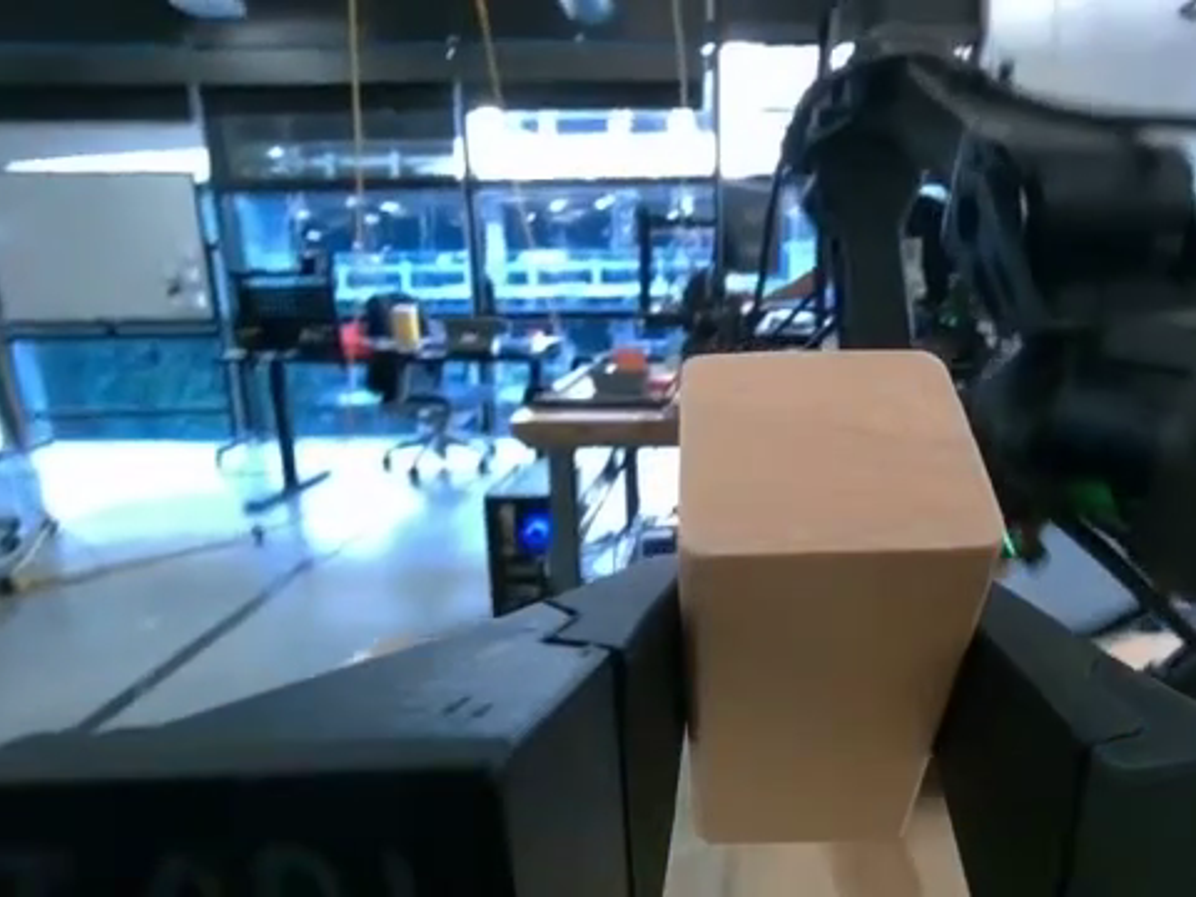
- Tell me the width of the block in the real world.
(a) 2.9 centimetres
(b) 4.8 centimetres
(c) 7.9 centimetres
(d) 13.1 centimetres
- (a) 2.9 centimetres
